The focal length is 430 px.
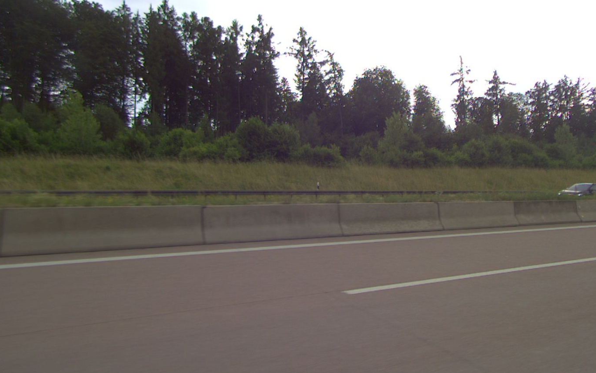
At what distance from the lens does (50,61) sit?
247 feet

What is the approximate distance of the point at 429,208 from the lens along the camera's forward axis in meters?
12.6

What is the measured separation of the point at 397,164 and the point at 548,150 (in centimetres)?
3332

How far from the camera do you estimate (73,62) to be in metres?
80.3

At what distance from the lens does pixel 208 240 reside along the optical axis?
30.8 ft

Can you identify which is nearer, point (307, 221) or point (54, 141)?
point (307, 221)

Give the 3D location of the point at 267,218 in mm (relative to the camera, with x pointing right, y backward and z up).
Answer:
(-701, -10295, -715)

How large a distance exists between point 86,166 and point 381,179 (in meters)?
24.1

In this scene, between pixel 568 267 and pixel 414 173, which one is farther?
pixel 414 173

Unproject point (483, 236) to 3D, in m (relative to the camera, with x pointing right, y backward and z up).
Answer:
(4.67, -10.52, -1.20)

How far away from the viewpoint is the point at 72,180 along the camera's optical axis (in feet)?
93.8

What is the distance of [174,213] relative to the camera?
9345 millimetres

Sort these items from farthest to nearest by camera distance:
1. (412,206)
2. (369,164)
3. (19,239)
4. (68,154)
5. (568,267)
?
(369,164), (68,154), (412,206), (19,239), (568,267)

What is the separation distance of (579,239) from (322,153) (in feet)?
110

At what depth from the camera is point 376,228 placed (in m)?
11.5

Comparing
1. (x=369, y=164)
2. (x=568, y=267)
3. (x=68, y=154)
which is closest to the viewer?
(x=568, y=267)

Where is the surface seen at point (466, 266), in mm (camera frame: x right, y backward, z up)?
(2772, -6934, -1262)

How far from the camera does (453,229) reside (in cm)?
1190

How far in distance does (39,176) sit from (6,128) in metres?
6.39

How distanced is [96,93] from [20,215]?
7566 centimetres

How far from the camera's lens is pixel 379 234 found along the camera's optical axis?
10.6m

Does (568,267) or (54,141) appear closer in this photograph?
(568,267)

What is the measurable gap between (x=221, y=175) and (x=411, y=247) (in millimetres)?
27006
